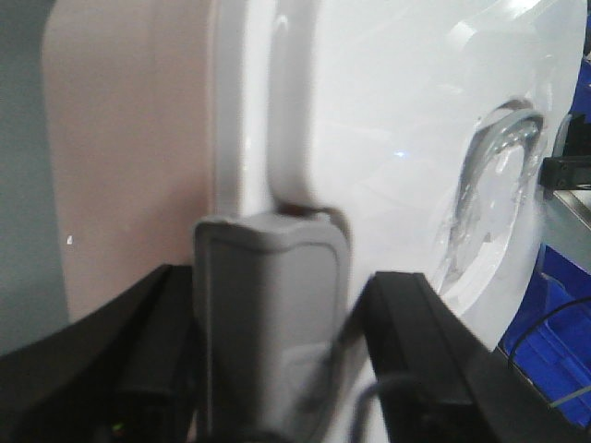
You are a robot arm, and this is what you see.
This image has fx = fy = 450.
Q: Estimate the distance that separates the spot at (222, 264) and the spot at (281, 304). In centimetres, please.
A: Around 1.4 cm.
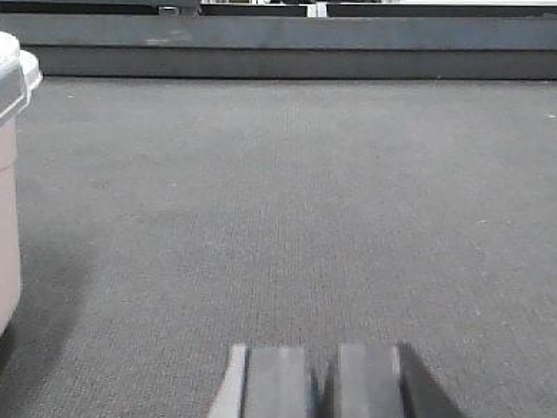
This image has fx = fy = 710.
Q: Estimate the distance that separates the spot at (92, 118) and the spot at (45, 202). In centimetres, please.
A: Around 25.7 cm.
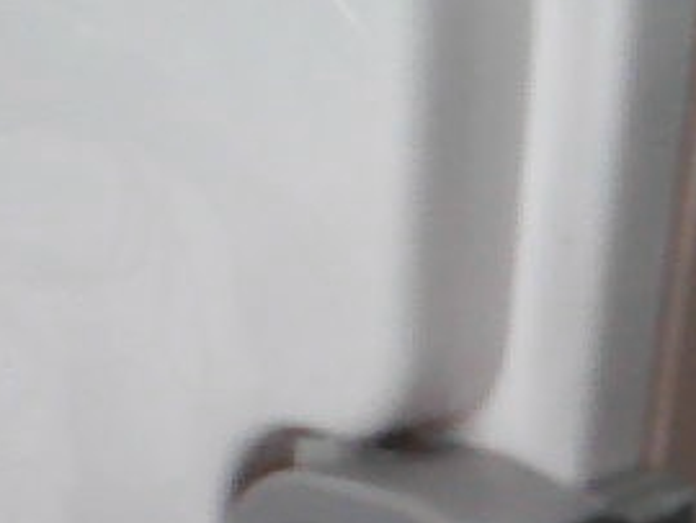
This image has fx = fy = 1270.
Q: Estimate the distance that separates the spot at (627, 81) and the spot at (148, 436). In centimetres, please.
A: Around 5.0 cm.
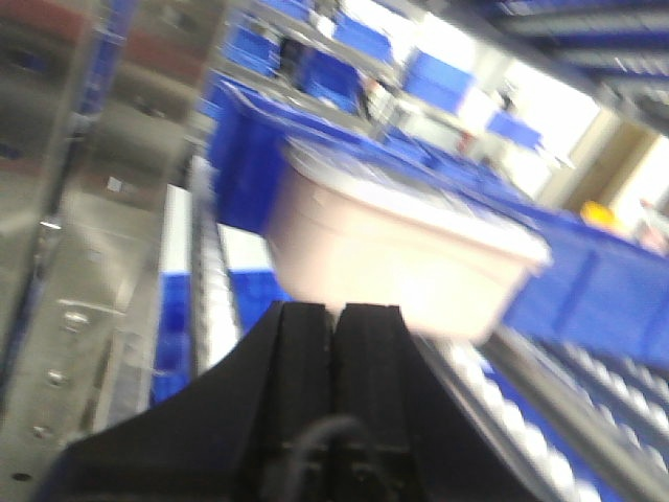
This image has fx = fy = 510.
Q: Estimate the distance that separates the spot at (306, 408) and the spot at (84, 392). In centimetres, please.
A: Around 31.9 cm.
